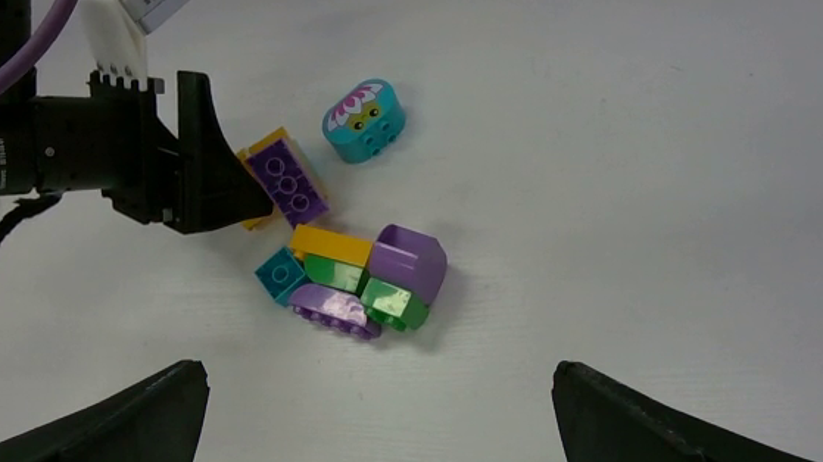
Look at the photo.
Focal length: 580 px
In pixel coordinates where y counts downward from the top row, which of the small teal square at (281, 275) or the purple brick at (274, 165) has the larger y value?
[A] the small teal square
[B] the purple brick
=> A
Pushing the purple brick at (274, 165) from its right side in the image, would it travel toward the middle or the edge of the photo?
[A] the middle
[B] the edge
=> B
